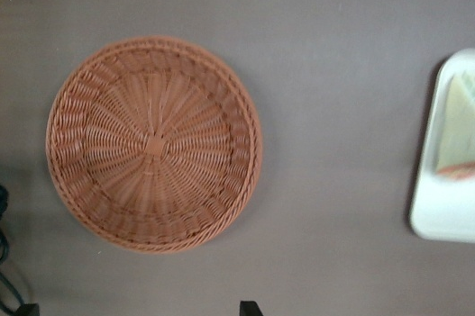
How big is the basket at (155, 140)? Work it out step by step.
Actual size: about 29.1 cm
Opposite edges: (55, 98), (252, 190)
Apparent size = sqrt((252 - 55)^2 + (190 - 98)^2) = 217 px
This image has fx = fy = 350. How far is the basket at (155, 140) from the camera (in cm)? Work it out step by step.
Depth = focal length * actual size / apparent size = 350 * 29.1 / 217 = 46.9 cm
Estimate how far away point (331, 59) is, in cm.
48.6
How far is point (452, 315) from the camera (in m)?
0.539
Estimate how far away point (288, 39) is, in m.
0.484
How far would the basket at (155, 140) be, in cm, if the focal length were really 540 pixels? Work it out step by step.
Depth = focal length * actual size / apparent size = 540 * 29.1 / 217 = 72.4 cm
